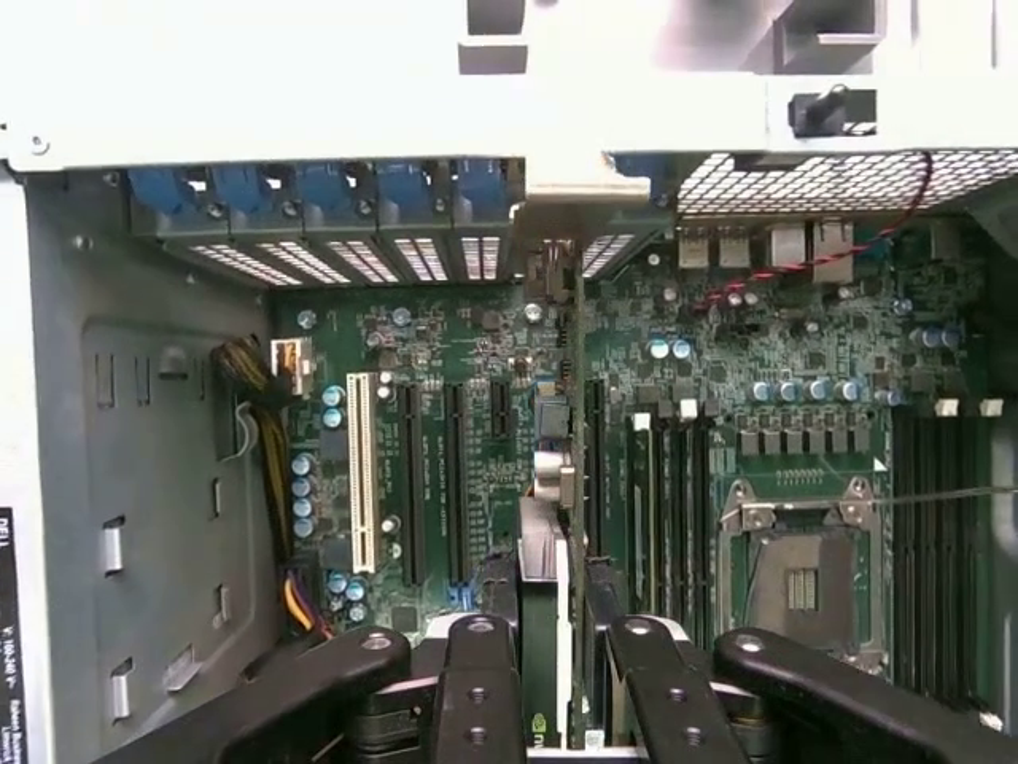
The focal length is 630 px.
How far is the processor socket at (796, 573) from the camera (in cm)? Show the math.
Real size ≈ 7.8 cm
Endpoints: (718, 575), (881, 572)
Apparent size = √((881 - 718)² + (575 - 572)²) = 163 px
Distance from the camera = focal length · real size / apparent size = 630 · 7.8 / 163 = 30.1 cm
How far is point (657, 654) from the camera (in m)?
0.097
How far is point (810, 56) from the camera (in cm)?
27.7
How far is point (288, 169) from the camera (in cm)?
16.2
